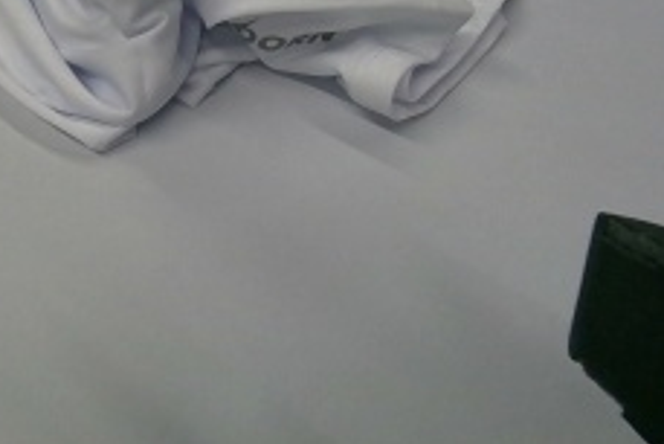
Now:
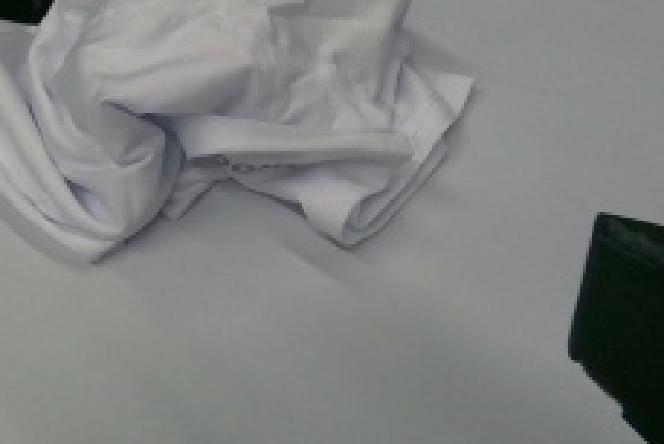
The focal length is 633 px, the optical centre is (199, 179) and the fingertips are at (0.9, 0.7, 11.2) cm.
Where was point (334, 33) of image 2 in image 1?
out of view
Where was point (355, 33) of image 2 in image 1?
out of view
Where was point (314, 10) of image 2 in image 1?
out of view
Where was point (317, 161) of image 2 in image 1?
[358, 27]
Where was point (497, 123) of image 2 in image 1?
[559, 1]
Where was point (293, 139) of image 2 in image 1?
out of view
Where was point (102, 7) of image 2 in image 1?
out of view
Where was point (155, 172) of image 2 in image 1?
[170, 44]
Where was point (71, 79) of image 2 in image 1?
out of view
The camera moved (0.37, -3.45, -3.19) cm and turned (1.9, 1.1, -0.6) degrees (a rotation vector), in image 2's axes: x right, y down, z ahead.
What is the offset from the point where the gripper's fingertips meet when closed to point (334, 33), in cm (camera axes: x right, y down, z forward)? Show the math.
Same point in image 1: out of view, so can't triangulate
Estimated depth ~ 26.0 cm
Right of the camera = (x - centre x) * depth / focal length = (334 - 199) * 26.0 / 633 = 5.5 cm
Down from the camera = (y - centre y) * depth / focal length = (33 - 179) * 26.0 / 633 = -6.0 cm
From the fingertips = (right, down, depth) - fingertips = (5.5, -6.0, 26.0) - (0.9, 0.7, 11.2) = (4.6, -6.7, 14.8) cm
Between the fingers? no
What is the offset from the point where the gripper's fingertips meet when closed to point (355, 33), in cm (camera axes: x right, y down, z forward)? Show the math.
Same point in image 1: out of view, so can't triangulate
Estimated depth ~ 26.1 cm
Right of the camera = (x - centre x) * depth / focal length = (355 - 199) * 26.1 / 633 = 6.4 cm
Down from the camera = (y - centre y) * depth / focal length = (33 - 179) * 26.1 / 633 = -6.0 cm
From the fingertips = (right, down, depth) - fingertips = (6.4, -6.0, 26.1) - (0.9, 0.7, 11.2) = (5.5, -6.7, 14.9) cm
Between the fingers? no
